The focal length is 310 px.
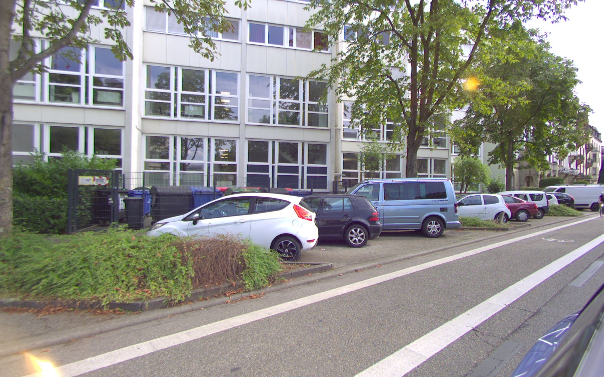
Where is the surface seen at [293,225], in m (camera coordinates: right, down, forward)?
(-0.09, 0.80, 6.45)

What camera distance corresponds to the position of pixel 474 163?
2876 cm

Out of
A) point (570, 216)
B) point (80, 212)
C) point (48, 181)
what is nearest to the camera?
point (48, 181)

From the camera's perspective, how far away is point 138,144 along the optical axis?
16333 millimetres

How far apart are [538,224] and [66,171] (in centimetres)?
1894

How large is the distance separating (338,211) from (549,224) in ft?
41.7

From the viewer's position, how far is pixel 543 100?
17.7 m

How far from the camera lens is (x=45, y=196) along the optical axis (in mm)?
9220

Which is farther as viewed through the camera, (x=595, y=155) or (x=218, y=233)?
(x=595, y=155)

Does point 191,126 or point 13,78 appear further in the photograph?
point 191,126

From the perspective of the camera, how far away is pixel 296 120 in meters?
19.0

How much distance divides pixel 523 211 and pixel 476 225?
6090 millimetres

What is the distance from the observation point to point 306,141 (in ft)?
61.8

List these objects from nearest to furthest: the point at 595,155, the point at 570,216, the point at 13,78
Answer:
the point at 13,78
the point at 570,216
the point at 595,155

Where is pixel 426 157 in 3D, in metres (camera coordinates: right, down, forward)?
(11.10, -2.32, 26.99)

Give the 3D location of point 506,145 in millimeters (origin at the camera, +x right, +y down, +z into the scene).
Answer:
(16237, -2943, 24357)

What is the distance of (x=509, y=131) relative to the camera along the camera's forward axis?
22981 mm

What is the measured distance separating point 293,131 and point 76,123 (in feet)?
35.5

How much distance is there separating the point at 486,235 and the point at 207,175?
13.5m

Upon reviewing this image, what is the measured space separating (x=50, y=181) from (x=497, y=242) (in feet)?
44.9

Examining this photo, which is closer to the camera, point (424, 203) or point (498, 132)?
point (424, 203)

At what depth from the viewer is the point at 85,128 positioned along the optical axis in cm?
1475

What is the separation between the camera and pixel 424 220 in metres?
10.4
